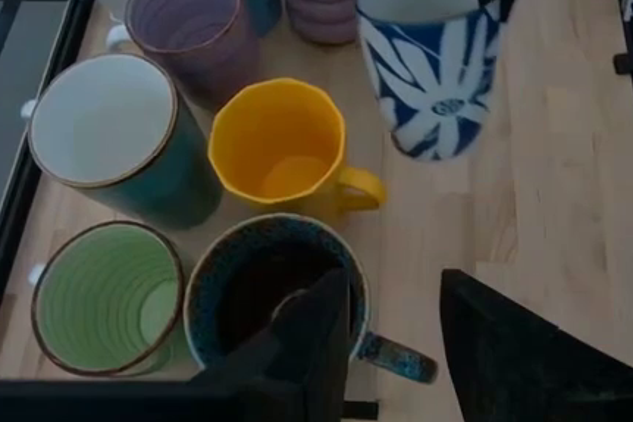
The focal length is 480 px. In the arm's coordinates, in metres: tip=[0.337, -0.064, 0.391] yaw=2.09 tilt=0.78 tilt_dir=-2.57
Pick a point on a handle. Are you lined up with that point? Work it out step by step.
Handle: pixel (363, 200)
Spot straight below the gripper: (391, 400)
Gap right in the picture ≈ -0.017 m
Gap up in the picture ≈ 0.113 m
Picture right, in the arm's axes = (cos(yaw), sin(yaw)) = (cos(2.09), sin(2.09)) = (-0.496, 0.868)
Picture up, in the arm's axes = (-sin(yaw), cos(yaw)) = (-0.868, -0.496)
Move = gap right × picture right + gap up × picture up = -0.017 × (-0.496, 0.868) + 0.113 × (-0.868, -0.496) = (-0.090, -0.071) m
Goal = tip + move = (0.337, -0.064) + (-0.090, -0.071) = (0.247, -0.135) m
Length of the move = √((-0.090)² + (-0.071)²) = 0.115 m
Lined up (within 0.02 m)? 0.115 ≥ 0.02, so no
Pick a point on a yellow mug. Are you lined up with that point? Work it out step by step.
Yellow mug: pixel (278, 127)
Spot straight below the gripper: (391, 400)
Gap right in the picture ≈ -0.080 m
Gap up in the picture ≈ 0.177 m
Picture right, in the arm's axes = (cos(yaw), sin(yaw)) = (cos(2.09), sin(2.09)) = (-0.496, 0.868)
Picture up, in the arm's axes = (-sin(yaw), cos(yaw)) = (-0.868, -0.496)
Move = gap right × picture right + gap up × picture up = -0.080 × (-0.496, 0.868) + 0.177 × (-0.868, -0.496) = (-0.114, -0.157) m
Goal = tip + move = (0.337, -0.064) + (-0.114, -0.157) = (0.223, -0.221) m
Length of the move = √((-0.114)² + (-0.157)²) = 0.194 m
Lined up (within 0.02 m)? 0.194 ≥ 0.02, so no
